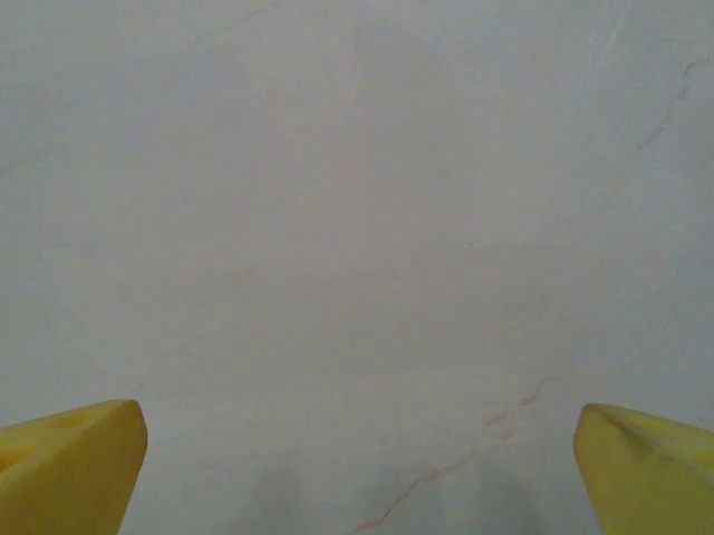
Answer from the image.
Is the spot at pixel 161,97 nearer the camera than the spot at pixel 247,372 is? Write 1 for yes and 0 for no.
0
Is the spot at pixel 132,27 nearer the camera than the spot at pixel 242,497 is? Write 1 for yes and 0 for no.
0
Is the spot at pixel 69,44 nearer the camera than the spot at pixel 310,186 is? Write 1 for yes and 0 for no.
0
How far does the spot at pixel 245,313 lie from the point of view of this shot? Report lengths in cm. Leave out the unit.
17.8
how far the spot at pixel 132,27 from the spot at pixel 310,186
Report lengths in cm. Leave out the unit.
18.0
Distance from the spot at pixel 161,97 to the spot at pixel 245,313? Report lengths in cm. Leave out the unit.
14.5
